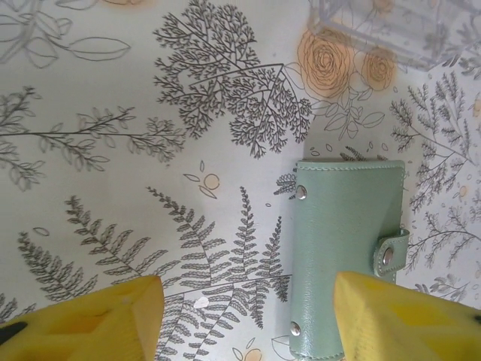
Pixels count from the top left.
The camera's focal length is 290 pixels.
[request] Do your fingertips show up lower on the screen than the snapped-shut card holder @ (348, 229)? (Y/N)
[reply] Y.
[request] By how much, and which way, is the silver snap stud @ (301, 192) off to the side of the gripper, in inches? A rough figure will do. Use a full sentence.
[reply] The lateral offset of the silver snap stud @ (301, 192) from the gripper fingertips is 1 in to the right.
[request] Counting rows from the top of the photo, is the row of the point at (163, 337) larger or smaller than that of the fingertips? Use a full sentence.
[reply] The row number is larger for the point at (163, 337).
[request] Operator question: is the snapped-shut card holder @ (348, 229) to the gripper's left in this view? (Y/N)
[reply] N.
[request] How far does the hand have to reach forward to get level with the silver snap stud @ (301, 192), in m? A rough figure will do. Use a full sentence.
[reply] The approach depth from the fingertips to the silver snap stud @ (301, 192) is about 0.06 m.
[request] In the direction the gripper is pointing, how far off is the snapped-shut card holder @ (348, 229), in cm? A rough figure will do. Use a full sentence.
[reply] Looking down the gripper's axis, the fingertips are behind the snapped-shut card holder @ (348, 229) by 5 cm.
